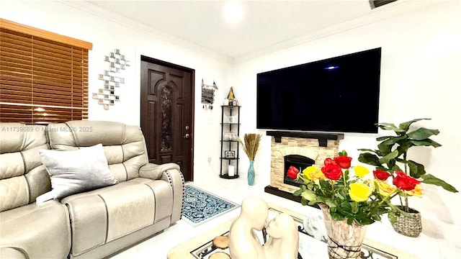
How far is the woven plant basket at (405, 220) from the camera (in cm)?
180.5
